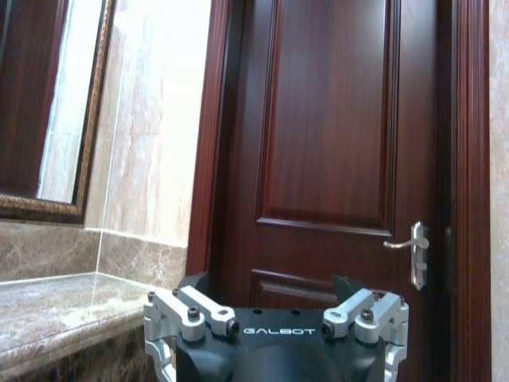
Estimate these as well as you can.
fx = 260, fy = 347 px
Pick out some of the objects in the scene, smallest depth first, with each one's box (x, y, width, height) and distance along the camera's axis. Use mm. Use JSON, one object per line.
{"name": "silver door handle", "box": [383, 221, 46, 69], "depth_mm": 743}
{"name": "dark red wooden door", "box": [212, 0, 225, 380], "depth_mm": 881}

